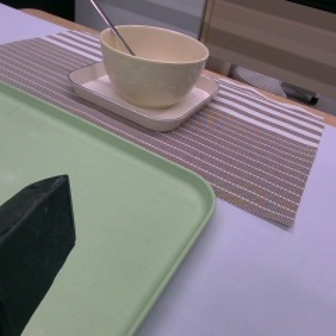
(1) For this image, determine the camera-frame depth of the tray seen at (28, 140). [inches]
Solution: The camera is 10.8 inches from the tray seen at (28, 140).
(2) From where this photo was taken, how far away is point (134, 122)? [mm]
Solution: 325 millimetres, roughly.
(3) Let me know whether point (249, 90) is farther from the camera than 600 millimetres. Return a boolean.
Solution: false
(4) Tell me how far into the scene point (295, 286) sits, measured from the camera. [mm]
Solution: 198 millimetres or so.
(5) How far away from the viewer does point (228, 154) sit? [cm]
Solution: Around 30.9 centimetres.
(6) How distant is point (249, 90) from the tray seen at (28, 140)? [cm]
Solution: About 33.3 centimetres apart.
